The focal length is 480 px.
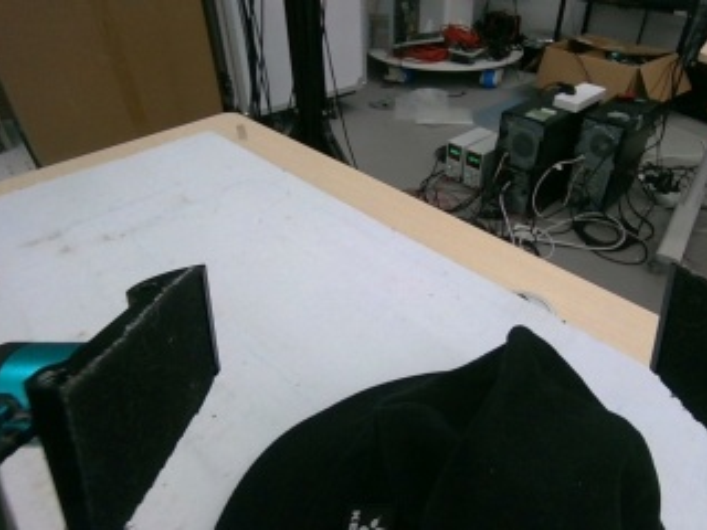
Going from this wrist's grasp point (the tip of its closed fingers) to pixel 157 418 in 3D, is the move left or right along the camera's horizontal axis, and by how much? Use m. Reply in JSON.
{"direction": "left", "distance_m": 0.044}

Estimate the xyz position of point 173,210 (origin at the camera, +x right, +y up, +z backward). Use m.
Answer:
(-0.206, 0.062, -0.564)

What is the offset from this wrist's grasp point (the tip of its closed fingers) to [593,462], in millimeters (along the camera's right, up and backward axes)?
(59, -55, -33)

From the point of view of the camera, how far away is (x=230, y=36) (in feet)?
6.589

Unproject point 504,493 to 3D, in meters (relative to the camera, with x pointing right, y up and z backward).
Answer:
(0.042, -0.063, -0.129)

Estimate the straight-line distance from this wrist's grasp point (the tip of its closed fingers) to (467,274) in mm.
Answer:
349

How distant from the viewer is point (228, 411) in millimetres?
343

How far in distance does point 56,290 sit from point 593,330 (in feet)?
1.586

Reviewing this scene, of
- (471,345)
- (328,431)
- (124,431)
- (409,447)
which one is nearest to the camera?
(124,431)

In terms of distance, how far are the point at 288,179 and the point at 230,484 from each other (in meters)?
0.399

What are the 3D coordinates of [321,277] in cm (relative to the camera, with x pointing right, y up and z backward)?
(-2.9, -1.1, -45.7)

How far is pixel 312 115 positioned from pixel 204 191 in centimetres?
108.0

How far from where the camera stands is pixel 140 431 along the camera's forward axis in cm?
6.8

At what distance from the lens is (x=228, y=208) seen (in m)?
0.566

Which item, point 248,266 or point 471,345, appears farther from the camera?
point 248,266

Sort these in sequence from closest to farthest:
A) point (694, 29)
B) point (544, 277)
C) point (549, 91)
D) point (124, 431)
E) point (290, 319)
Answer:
point (124, 431) < point (290, 319) < point (544, 277) < point (549, 91) < point (694, 29)

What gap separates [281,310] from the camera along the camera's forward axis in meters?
0.423

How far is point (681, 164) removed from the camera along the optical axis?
6.691 feet

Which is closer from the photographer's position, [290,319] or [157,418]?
[157,418]

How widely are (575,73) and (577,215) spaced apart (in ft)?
3.654

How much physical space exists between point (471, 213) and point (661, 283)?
0.652 m

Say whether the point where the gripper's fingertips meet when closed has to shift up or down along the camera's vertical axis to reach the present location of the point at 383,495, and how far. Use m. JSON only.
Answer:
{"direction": "down", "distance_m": 0.097}

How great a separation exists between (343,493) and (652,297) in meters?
1.454

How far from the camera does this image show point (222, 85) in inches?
86.22

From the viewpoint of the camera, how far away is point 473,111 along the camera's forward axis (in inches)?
101.90

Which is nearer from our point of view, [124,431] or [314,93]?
[124,431]

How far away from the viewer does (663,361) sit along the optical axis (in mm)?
84
